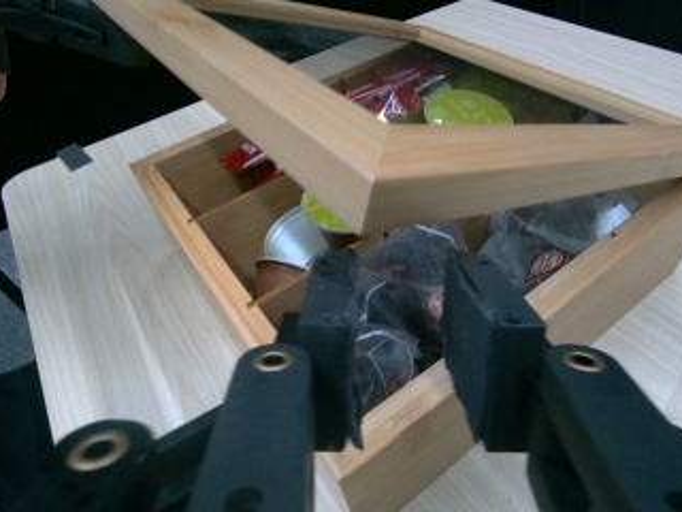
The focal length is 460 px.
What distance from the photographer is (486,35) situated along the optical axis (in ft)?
1.714

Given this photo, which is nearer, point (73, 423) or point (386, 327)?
point (386, 327)

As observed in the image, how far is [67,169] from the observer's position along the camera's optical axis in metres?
0.434

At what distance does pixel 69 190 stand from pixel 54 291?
0.403 feet

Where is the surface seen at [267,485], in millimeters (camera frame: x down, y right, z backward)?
(24, -8, -49)

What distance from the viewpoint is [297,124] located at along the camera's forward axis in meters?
0.093

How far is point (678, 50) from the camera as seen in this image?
4.621 ft

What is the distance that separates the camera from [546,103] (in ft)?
0.884

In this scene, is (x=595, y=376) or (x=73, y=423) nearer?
(x=595, y=376)

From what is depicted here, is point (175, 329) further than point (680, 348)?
Yes

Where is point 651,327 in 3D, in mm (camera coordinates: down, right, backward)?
(39, 167, -242)

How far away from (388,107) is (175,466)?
248 millimetres

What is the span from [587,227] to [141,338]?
0.254 metres

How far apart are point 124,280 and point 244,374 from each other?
11.35 inches

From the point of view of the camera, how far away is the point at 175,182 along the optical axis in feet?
0.962

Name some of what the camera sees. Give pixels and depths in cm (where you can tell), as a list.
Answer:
- lid [442,158]
- dark tea bag [388,350]: 17.4 cm

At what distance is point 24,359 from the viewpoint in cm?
108.3

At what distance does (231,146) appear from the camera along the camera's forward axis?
0.984 feet
